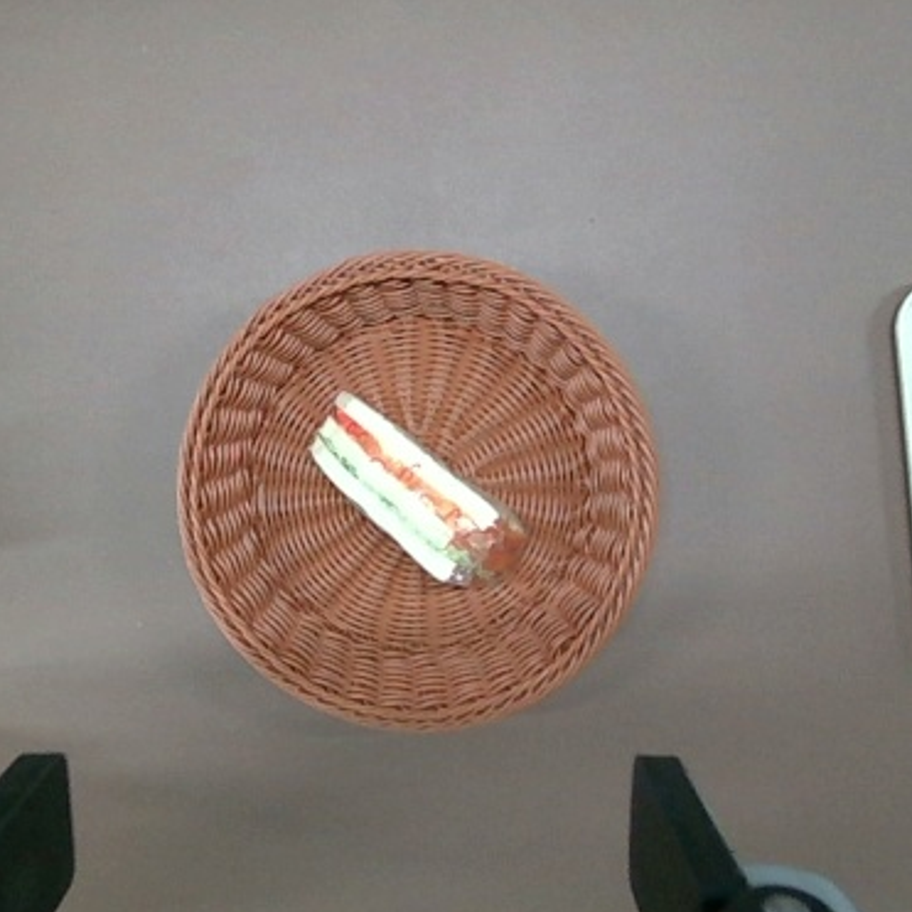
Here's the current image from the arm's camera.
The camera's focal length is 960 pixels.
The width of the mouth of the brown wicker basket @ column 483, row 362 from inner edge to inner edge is 28 cm.
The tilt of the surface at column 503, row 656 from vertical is 42°.
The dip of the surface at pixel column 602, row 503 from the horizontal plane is 53°.
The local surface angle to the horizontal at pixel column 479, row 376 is 1°.
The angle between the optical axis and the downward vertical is 3°.
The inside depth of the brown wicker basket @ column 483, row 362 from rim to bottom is 4 cm.
